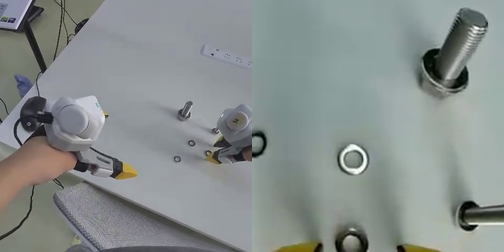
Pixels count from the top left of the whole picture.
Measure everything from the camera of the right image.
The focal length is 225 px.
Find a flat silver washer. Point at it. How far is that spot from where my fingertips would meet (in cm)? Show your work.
Where the fingertips would meet: pixel (357, 251), depth ≈ 12.5 cm
Flat silver washer: pixel (343, 166), depth ≈ 13.9 cm
Ahead = object depth - fingertip depth = 13.9 - 12.5 = 1.4 cm
Right of the fingertips ≈ -0.8 cm
Down from the fingertips ≈ -5.1 cm
Total distance = sqrt(ahead^2 + right^2 + down^2) = sqrt(1.4^2 + (-0.8)^2 + (-5.1)^2) = 5.3 cm
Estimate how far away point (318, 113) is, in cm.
15.0
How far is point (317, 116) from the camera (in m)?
0.150
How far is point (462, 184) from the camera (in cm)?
13.4
